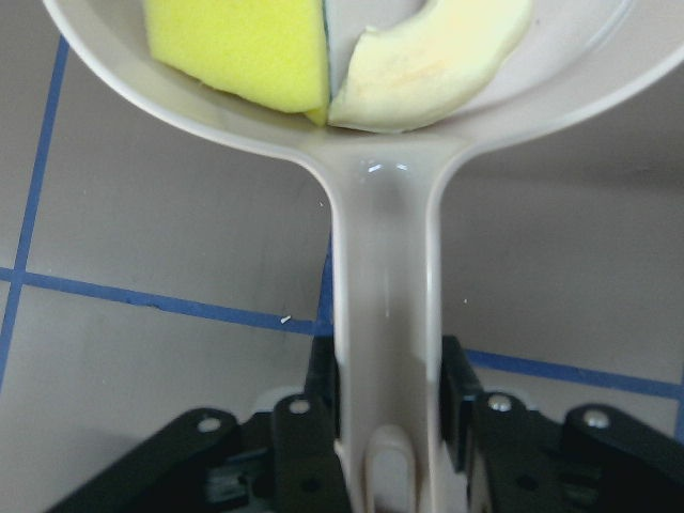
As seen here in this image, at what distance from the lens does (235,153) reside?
34.6 cm

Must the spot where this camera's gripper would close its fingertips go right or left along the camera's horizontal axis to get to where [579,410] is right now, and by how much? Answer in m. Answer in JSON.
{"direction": "right", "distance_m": 0.039}

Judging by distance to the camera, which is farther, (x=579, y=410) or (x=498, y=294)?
(x=498, y=294)

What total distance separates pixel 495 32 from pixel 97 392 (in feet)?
1.11

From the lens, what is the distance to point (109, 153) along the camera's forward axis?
1.182 feet

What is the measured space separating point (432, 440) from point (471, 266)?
0.630 feet

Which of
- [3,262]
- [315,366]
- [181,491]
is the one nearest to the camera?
[181,491]

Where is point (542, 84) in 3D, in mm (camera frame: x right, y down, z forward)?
(70, -62, 181)

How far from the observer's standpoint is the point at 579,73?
17.3 centimetres

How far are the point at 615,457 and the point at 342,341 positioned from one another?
0.07 m

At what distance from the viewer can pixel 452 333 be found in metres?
0.32

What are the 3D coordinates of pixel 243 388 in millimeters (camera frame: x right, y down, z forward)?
(-73, 91, 338)

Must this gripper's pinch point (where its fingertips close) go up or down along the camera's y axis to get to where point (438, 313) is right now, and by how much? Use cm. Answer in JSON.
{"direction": "up", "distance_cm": 2.2}

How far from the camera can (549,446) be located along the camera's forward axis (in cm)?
10.3

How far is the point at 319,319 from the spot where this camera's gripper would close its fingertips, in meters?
0.18

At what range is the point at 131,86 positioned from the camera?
0.488 feet

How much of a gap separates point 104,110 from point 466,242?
0.899 feet

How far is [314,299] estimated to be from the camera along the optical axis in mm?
333

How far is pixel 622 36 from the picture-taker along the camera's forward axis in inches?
6.61

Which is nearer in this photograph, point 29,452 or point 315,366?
point 315,366

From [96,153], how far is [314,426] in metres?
0.33

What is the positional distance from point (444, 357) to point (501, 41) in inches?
4.53

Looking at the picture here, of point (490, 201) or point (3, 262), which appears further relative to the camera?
point (3, 262)

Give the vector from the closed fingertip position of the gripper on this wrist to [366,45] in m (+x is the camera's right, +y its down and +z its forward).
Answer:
(-0.006, -0.114, 0.021)

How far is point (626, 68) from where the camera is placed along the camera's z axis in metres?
0.15

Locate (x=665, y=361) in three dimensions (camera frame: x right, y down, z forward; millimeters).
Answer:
(190, 65, 300)

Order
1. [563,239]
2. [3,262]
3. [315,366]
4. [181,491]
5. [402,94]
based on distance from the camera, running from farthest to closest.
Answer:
[3,262] > [563,239] > [402,94] > [315,366] > [181,491]
